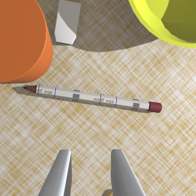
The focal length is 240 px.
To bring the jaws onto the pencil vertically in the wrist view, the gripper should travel 0.7 cm up.
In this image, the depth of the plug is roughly 19.2 cm.
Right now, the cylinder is 7.4 cm from the gripper tips.
